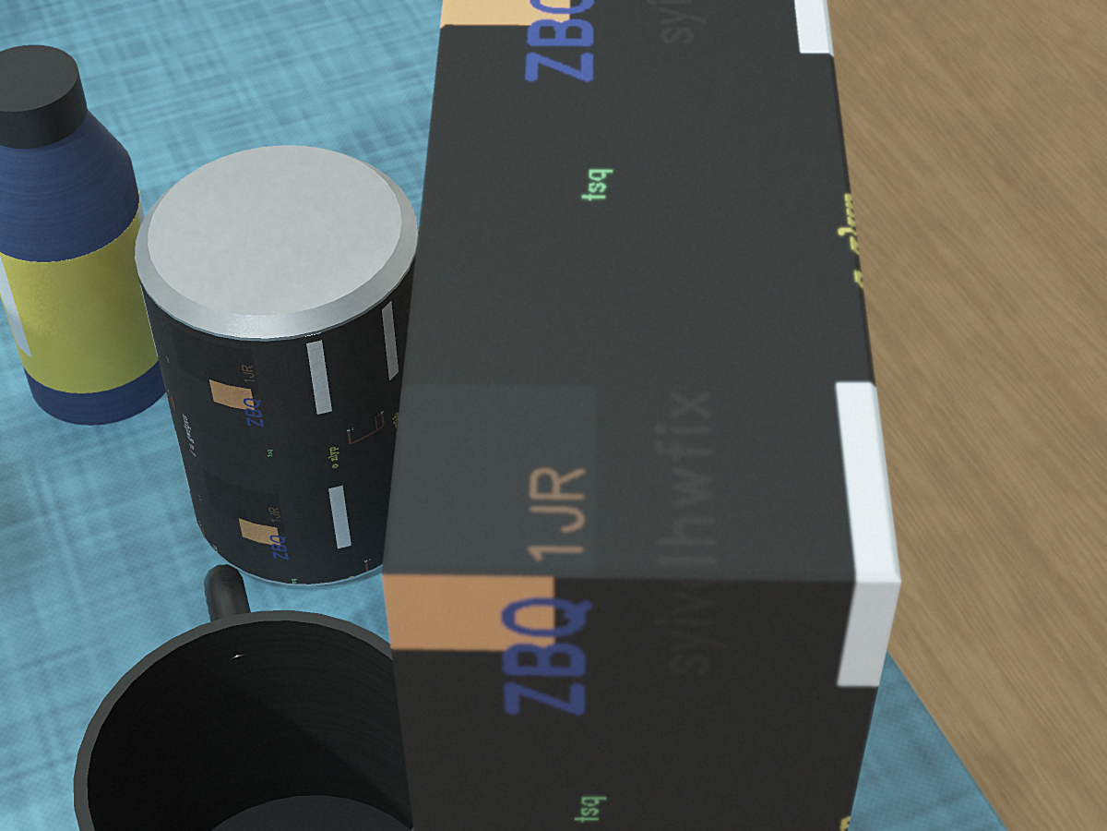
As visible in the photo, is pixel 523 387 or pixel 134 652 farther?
pixel 134 652

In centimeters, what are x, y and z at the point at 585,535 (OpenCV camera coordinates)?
(0.4, 1.4, 21.2)

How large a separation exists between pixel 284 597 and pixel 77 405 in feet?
0.323

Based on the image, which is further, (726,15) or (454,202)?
(726,15)

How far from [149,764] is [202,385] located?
99 mm

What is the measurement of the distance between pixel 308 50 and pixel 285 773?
0.332m

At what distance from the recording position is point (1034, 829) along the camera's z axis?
1.357 m

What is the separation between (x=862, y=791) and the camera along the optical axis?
49.5 cm

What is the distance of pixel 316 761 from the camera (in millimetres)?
479

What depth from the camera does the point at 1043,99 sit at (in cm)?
192.8

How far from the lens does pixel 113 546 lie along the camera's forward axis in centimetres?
55.3

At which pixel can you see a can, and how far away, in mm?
(284, 353), 466 mm

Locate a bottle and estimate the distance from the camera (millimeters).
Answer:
[70, 246], 532 millimeters

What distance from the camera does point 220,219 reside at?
486mm

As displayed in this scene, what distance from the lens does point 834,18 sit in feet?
6.647

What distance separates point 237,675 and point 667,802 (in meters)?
0.222

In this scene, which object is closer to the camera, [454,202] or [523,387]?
[523,387]

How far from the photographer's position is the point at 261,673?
44.8cm

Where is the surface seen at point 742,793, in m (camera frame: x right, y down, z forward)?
(0.025, 0.049, 0.242)
